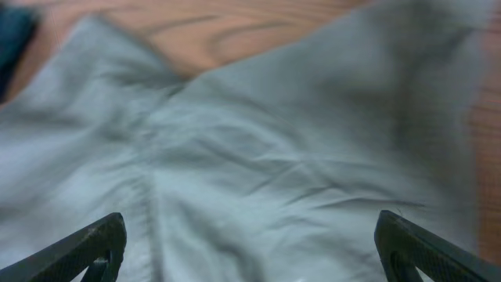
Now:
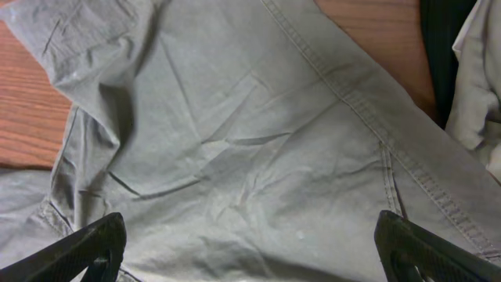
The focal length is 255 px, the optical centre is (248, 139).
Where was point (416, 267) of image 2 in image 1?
on the gripper
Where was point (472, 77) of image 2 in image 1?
out of view
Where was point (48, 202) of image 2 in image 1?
hidden
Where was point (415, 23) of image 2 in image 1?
out of view
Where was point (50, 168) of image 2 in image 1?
hidden
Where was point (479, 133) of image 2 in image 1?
out of view
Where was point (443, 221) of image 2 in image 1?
out of view
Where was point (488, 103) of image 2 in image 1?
out of view
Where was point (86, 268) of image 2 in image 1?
on the gripper
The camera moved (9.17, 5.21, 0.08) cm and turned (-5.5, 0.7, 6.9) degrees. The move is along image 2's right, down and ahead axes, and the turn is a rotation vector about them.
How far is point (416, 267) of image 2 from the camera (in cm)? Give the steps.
In image 1: it moves with the camera, so can't triangulate
Depth ≈ 7.3 cm
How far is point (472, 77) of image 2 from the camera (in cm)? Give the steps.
In image 1: out of view, so can't triangulate
Depth ≈ 20.6 cm
